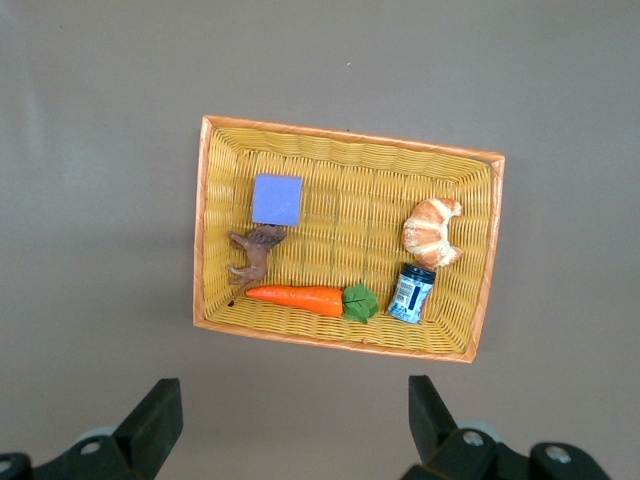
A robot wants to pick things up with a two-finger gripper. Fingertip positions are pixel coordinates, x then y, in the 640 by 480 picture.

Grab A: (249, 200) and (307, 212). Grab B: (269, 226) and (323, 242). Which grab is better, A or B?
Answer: A

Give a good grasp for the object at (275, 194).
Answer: [[249, 197], [308, 202]]

